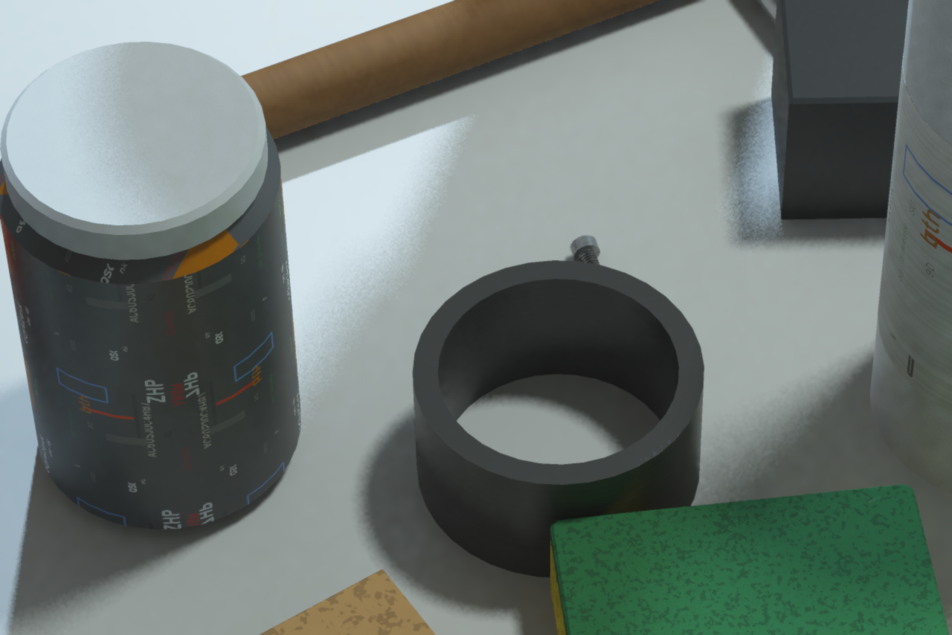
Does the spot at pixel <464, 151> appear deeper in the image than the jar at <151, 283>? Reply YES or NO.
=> YES
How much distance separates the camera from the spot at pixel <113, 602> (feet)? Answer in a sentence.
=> The spot at pixel <113, 602> sits about 3.9 feet away.
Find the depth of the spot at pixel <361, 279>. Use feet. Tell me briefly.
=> Looks like 4.2 feet.
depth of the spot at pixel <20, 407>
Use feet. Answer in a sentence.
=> That's 4.1 feet.
